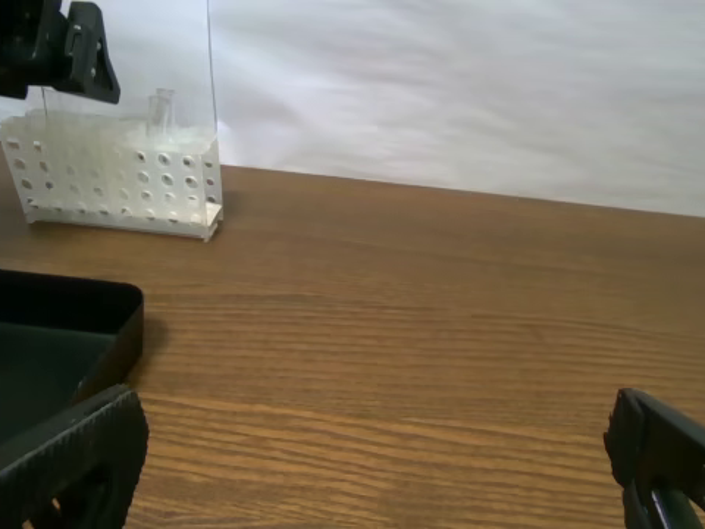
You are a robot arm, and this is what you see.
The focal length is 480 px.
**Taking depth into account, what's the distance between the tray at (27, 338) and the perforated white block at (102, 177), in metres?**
Around 0.176m, point to point.

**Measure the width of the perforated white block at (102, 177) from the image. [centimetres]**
Approximately 10.2cm.

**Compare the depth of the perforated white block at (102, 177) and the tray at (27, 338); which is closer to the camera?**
The tray is in front.

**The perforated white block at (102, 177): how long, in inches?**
7.7in or so.

